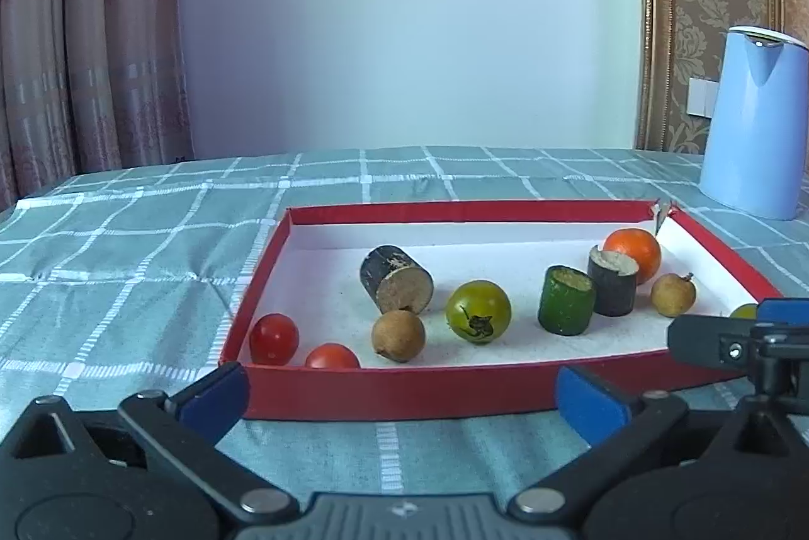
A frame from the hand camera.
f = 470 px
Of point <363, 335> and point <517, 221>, point <363, 335> is lower.
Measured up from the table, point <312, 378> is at 2.8 cm.
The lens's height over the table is 15.3 cm.
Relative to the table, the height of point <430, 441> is 0.0 cm.
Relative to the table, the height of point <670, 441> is 8.6 cm.
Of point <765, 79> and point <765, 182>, point <765, 182> is lower.
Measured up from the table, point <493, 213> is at 2.6 cm.
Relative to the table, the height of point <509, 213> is 2.6 cm.
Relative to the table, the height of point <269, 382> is 2.5 cm.
